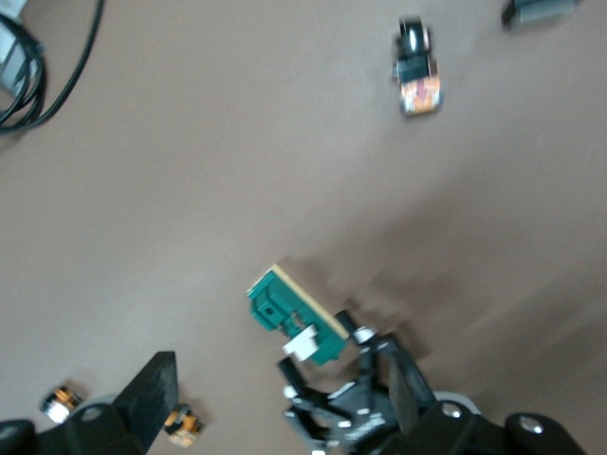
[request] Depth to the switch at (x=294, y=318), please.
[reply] 390 mm.
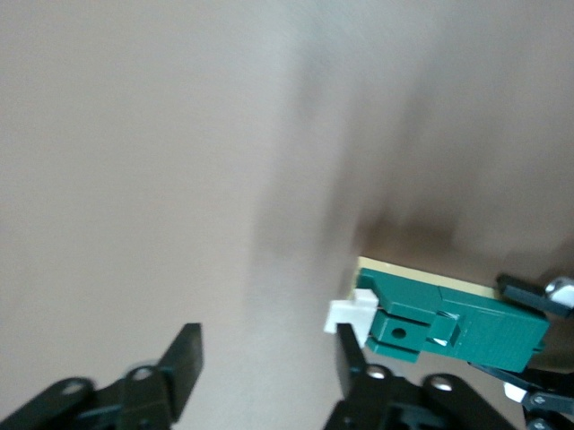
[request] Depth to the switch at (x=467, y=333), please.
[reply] 218 mm.
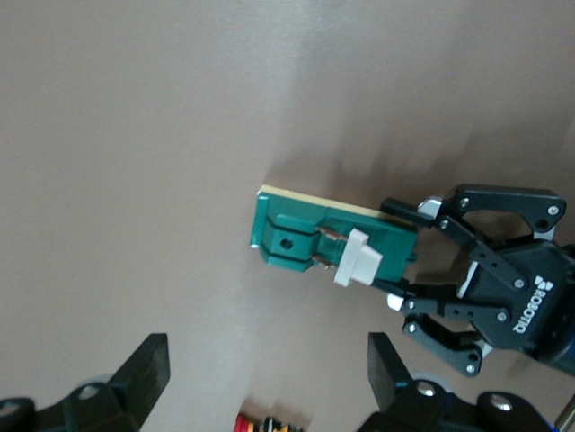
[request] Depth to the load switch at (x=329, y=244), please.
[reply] 250 mm.
